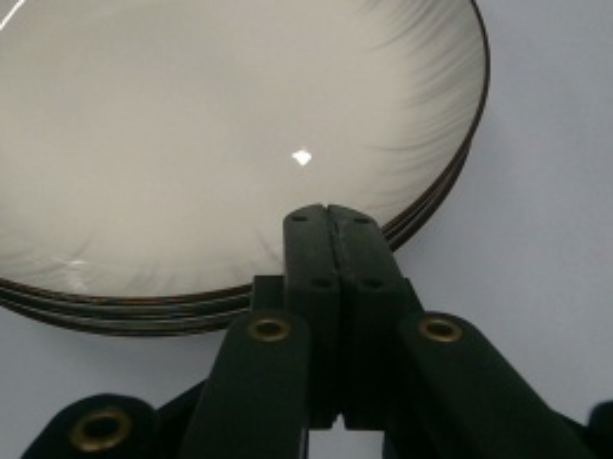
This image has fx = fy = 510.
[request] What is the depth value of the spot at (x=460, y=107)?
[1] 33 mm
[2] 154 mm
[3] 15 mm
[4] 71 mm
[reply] 2
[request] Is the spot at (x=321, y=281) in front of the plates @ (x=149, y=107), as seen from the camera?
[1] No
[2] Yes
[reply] 2
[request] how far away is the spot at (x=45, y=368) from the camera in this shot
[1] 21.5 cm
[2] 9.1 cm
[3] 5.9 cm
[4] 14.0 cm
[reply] 4
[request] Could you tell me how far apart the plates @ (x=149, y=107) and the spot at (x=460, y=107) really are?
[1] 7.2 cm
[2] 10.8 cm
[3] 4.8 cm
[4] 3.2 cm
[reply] 2
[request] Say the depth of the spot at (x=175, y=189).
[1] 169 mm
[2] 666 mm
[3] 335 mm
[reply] 1
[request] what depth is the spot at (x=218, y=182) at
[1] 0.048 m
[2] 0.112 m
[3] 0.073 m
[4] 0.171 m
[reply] 4
